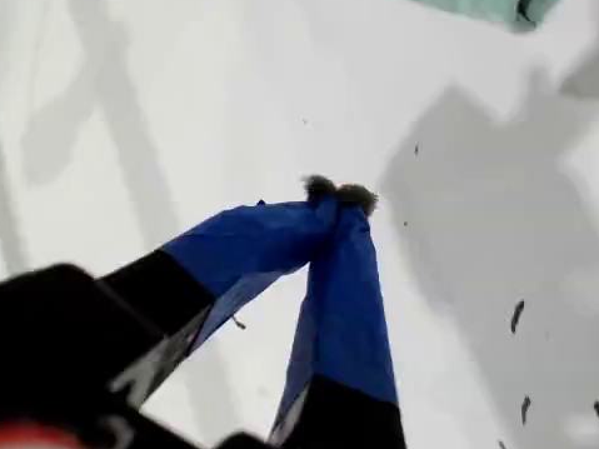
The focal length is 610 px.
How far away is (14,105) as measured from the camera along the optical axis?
0.343 metres

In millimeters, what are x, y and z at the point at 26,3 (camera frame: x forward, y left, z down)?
(318, 136, -111)

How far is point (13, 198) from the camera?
36.0 cm

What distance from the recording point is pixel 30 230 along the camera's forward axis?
1.162 feet

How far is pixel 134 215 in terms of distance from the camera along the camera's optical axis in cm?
29.0

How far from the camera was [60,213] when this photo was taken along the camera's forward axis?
333mm

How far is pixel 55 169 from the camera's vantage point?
329mm

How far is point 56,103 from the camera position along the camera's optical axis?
1.043 ft

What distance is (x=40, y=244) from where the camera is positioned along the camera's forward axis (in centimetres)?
34.9

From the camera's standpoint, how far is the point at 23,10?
322 mm
